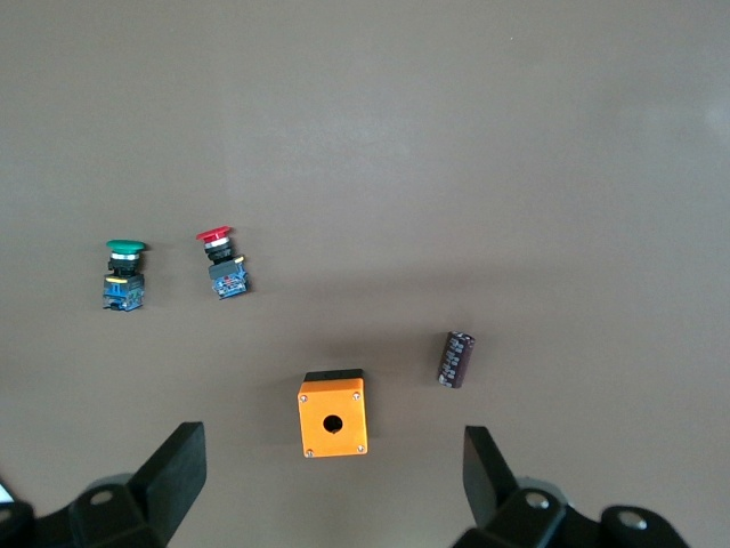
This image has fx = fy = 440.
Operator: teleop check: sideways distance from claw to the red cap, in inches? Round it. Use signs: + is right.
Robot: -6
Operator: From the end effector's own viewpoint, up or down to point at the red cap?
Robot: up
Operator: Along the approach axis only, how far from the fingertips to the red cap, in inches? Round it.
Robot: 14
